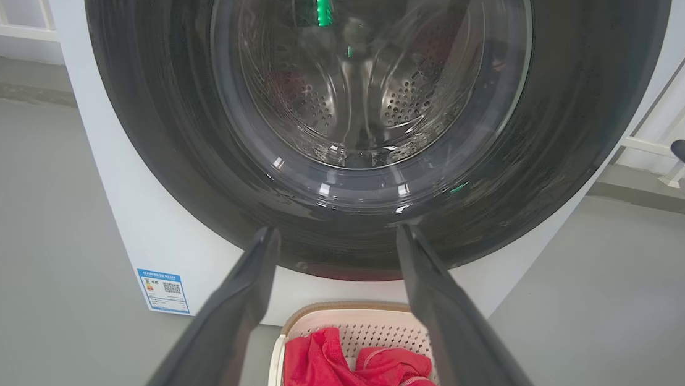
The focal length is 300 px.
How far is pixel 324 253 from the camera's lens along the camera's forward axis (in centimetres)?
38.5

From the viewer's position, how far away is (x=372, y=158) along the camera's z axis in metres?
0.378

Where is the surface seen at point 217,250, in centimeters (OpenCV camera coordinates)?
(-18.2, 8.3, 43.6)

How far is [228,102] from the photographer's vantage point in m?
0.315

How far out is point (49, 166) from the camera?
0.787 metres

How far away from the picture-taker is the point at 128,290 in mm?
580

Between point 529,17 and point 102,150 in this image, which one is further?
point 102,150

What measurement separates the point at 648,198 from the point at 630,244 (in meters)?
0.399

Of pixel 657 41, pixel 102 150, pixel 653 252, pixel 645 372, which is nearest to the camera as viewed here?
pixel 657 41

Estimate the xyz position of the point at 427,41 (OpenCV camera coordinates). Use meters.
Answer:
(0.085, -0.152, 0.298)

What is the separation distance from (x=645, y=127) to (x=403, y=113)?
1.443 metres

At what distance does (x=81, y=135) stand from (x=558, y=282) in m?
1.435

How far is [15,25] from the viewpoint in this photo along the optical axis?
89.5 centimetres

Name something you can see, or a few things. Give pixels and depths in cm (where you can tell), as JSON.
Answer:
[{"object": "door", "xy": [369, 92]}, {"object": "basket", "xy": [344, 309], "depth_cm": 47.2}]

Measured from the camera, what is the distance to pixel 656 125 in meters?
1.180

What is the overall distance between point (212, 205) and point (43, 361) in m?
0.431

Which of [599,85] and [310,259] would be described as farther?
[310,259]

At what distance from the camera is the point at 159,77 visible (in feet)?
0.874
